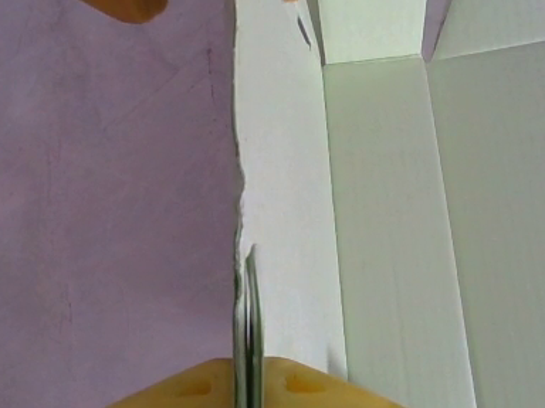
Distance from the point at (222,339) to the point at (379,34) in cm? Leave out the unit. 12.7
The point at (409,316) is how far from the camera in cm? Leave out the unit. 19.7
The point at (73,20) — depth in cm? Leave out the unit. 25.7
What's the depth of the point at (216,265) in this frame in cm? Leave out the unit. 22.0
